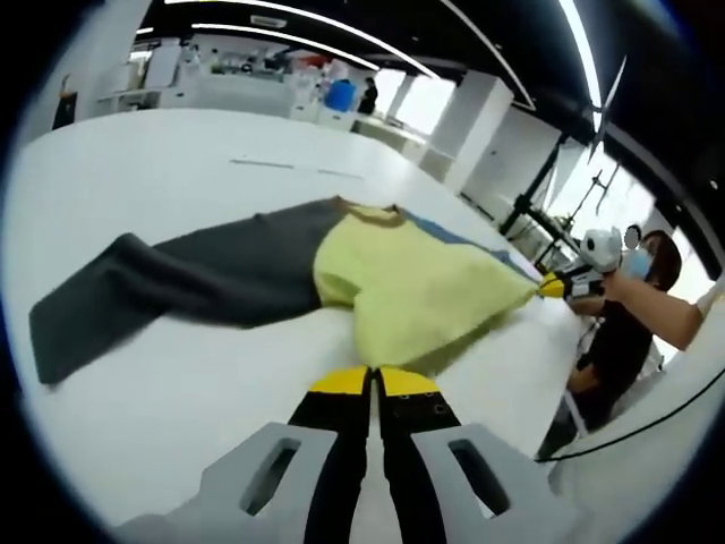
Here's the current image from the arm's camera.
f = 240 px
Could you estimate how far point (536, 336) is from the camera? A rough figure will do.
32 centimeters
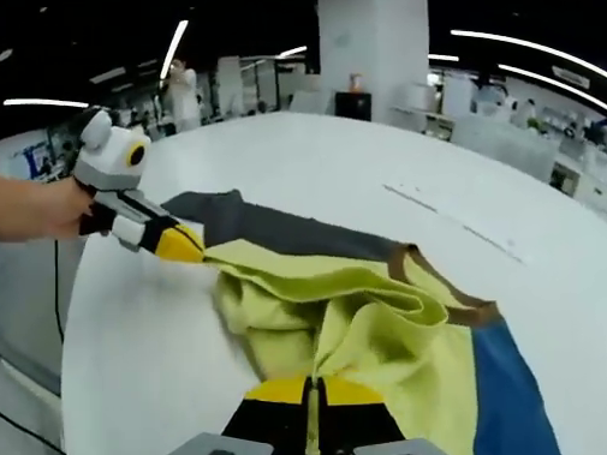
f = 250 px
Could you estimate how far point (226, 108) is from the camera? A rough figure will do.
485 centimeters
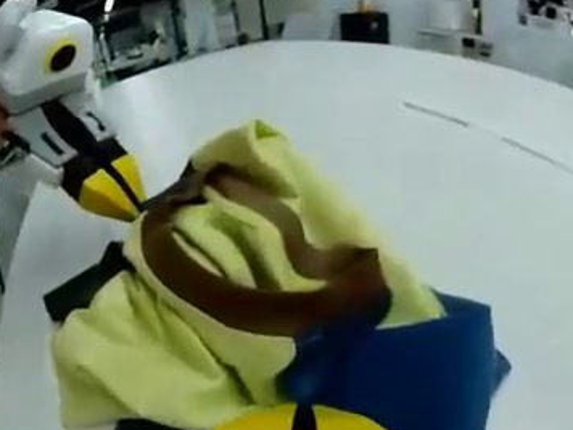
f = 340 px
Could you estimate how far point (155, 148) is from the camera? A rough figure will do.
46 centimeters
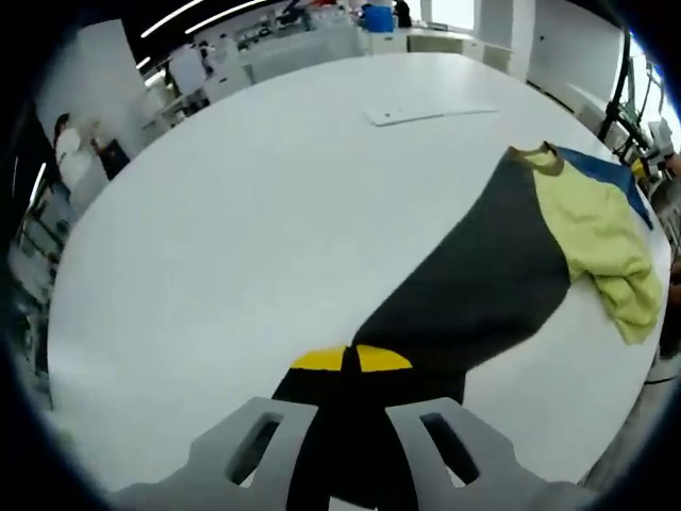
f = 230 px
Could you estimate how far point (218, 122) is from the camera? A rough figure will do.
45 centimeters
